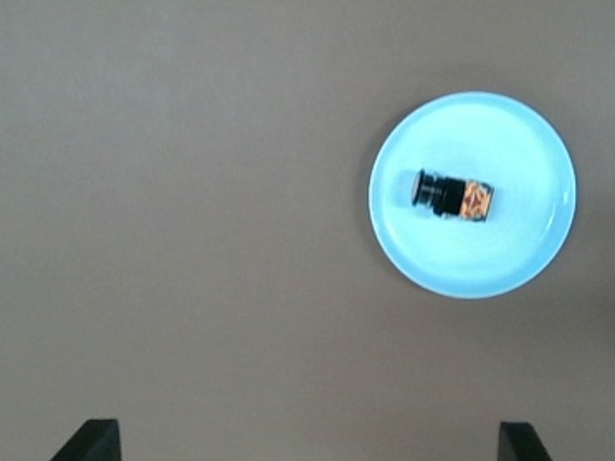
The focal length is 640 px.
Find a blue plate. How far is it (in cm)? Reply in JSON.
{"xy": [488, 137], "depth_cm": 57.9}
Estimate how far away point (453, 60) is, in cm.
57.9
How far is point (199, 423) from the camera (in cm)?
62.7
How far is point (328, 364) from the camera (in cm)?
61.7
